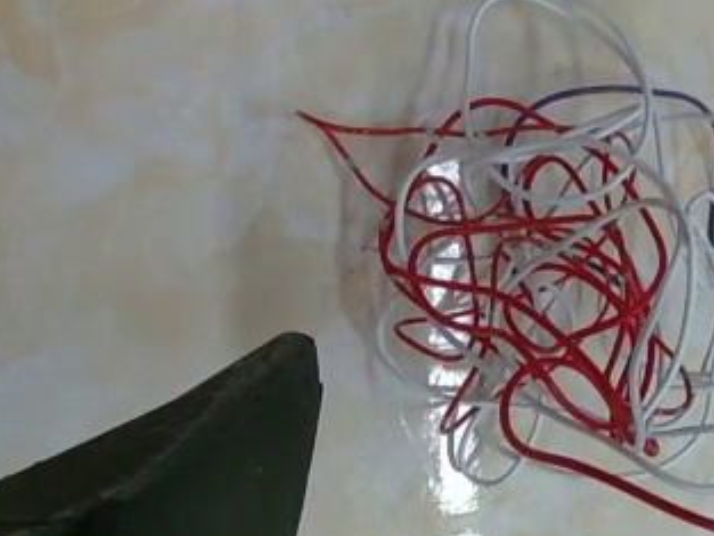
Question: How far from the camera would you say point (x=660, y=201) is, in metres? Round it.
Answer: 0.24 metres.

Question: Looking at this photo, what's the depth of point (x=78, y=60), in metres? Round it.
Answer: 0.20 metres.

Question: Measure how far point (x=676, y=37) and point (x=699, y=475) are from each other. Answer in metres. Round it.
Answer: 0.13 metres.

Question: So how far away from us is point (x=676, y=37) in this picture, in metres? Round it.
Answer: 0.25 metres.

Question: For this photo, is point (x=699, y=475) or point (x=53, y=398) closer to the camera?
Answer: Point (x=53, y=398).

